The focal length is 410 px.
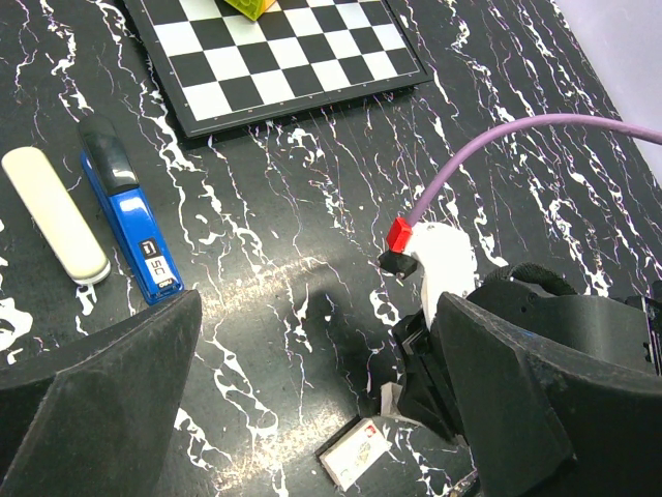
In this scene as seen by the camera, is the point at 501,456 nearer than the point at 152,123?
Yes

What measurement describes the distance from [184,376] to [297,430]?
0.244 meters

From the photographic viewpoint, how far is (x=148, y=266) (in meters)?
0.310

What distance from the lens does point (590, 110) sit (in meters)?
0.643

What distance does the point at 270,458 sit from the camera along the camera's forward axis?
33.6cm

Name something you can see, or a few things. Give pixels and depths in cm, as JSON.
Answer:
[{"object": "table", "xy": [311, 207], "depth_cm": 41.6}, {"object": "stapler", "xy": [129, 222], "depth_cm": 30.6}, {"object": "checkerboard", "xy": [280, 62], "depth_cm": 42.7}]

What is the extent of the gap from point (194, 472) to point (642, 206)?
2.339 ft

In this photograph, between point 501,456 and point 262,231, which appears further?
point 262,231

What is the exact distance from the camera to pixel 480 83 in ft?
1.854

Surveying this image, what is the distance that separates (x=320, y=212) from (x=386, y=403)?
19.6cm

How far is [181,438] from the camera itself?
317 millimetres

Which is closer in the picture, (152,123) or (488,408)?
(488,408)

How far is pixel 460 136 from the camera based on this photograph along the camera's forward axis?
1.711 feet

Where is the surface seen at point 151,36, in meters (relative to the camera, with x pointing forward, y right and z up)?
(0.382, -0.164, 0.205)

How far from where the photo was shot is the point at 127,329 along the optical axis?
10.2 centimetres

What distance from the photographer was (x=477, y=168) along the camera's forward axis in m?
0.516

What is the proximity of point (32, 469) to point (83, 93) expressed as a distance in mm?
389

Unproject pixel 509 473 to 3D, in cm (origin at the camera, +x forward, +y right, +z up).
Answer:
(9.4, 4.4, -5.2)
